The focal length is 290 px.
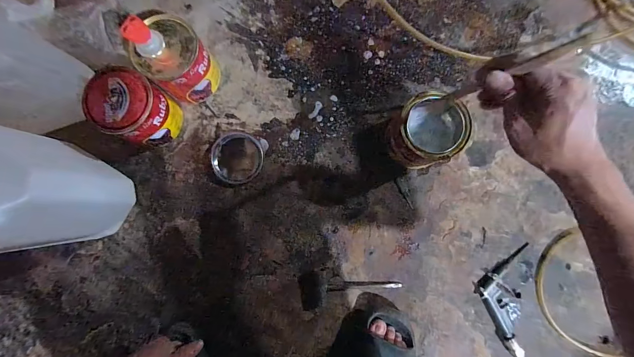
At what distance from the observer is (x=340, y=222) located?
57.3cm

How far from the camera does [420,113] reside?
532 millimetres

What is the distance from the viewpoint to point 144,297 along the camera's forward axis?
57.8 cm

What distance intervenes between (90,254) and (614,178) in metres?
0.78

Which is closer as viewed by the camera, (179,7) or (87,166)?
(87,166)

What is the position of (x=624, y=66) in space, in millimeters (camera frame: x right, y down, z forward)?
(617, -224, 590)

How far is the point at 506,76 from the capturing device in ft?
0.94

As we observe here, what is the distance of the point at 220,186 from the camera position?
58.5 centimetres

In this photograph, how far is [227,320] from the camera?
1.766 feet

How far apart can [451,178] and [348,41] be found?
0.34m

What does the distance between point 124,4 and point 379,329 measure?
84.9cm

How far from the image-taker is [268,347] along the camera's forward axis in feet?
1.77

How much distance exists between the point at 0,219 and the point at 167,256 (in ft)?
0.87

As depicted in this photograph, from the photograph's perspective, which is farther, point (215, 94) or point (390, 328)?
point (215, 94)

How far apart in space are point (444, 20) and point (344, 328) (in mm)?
647

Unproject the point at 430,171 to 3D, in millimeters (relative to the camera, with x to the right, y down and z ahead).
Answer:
(224, -13, 578)

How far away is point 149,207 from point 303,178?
30.7 centimetres

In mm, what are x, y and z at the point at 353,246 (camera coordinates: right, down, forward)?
(70, 132, 571)

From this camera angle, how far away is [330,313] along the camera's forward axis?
557mm

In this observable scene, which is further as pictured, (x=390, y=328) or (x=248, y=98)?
(x=248, y=98)

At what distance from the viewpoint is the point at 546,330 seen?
21.71 inches
